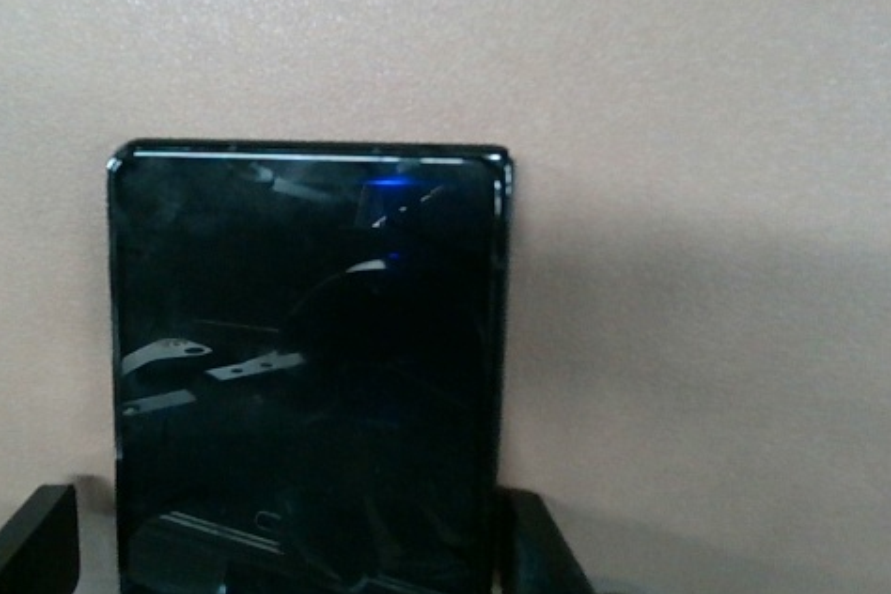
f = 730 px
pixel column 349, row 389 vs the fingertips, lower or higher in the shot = higher
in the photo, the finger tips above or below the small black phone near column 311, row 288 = below
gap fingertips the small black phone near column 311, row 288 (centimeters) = 6.4
